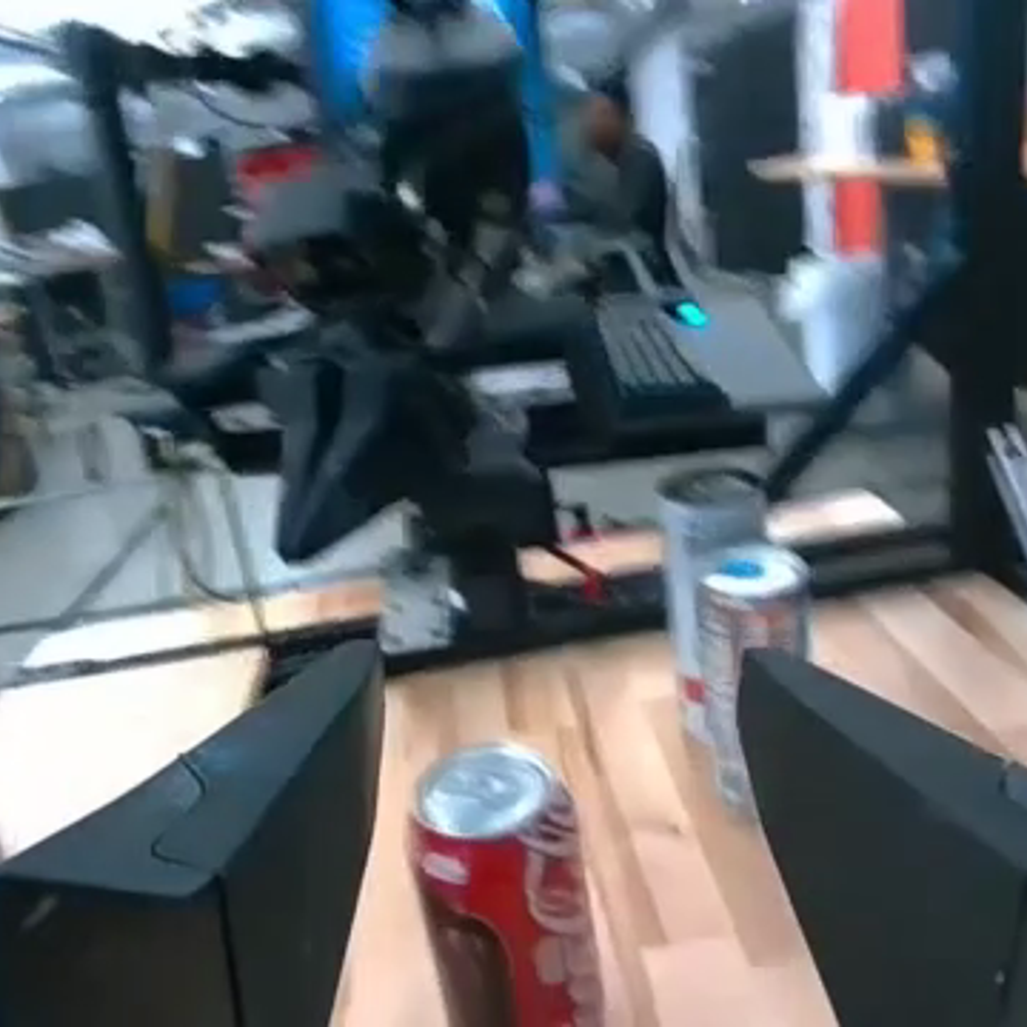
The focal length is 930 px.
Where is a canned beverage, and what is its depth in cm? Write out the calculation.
Position in the image: (500, 865)
Opposite edges: (422, 904), (583, 878)
Apparent size = sqrt((583 - 422)**2 + (904 - 878)**2) = 163 px
Physical size ~ 5.9 cm
Distance = focal length * physical size / apparent size = 930 * 5.9 / 163 = 33.7 cm
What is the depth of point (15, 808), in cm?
51.7
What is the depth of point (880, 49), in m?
3.632
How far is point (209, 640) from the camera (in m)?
0.774
